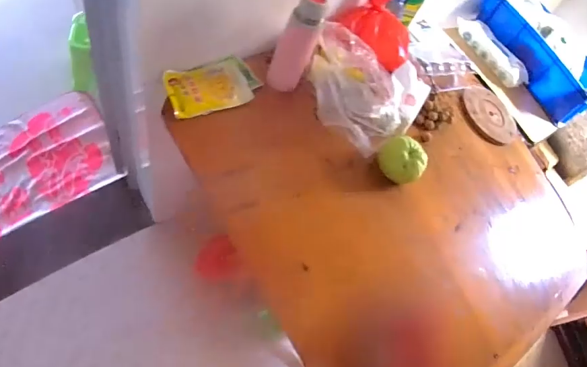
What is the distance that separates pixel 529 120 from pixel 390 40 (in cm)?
53.4

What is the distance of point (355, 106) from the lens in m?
0.825

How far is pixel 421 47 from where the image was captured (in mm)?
1054

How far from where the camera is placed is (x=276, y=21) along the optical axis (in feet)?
2.701

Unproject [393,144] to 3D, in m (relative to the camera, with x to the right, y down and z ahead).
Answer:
(0.193, -0.080, 0.789)

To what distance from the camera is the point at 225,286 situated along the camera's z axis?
1244 mm

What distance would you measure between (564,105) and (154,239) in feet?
4.789

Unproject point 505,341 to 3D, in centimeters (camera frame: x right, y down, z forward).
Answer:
(45.9, 30.4, 74.7)

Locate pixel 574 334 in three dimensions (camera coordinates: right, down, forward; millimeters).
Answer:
(1384, 626, 1569)

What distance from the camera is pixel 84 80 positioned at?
59.62 inches

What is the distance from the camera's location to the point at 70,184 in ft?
4.545

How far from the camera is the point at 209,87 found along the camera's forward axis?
2.655 feet

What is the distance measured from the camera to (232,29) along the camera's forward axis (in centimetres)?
80.5

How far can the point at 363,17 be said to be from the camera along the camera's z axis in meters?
0.906
